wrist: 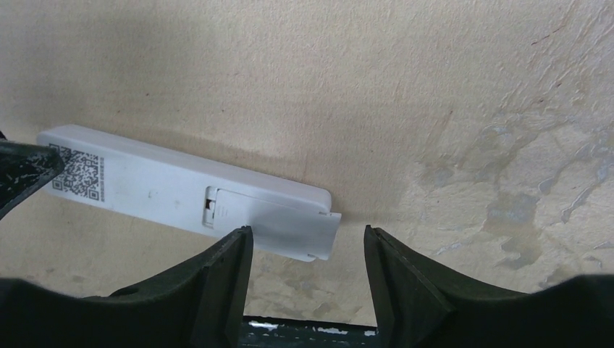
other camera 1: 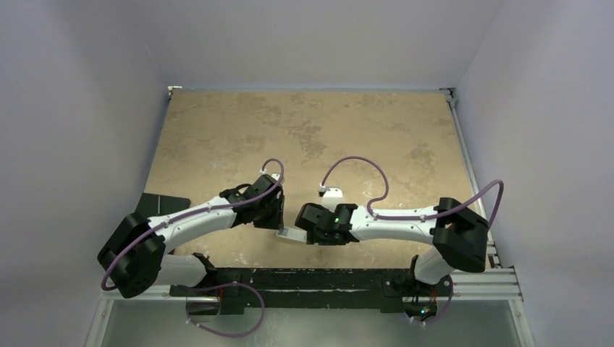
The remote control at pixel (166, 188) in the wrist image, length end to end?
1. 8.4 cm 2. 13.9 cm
2
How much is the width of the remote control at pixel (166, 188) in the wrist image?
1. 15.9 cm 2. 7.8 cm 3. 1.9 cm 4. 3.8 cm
4
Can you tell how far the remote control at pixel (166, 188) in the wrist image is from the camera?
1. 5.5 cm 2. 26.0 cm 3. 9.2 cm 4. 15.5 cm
4
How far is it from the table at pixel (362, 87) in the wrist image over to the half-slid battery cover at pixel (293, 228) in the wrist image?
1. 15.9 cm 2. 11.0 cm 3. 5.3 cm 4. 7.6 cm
4
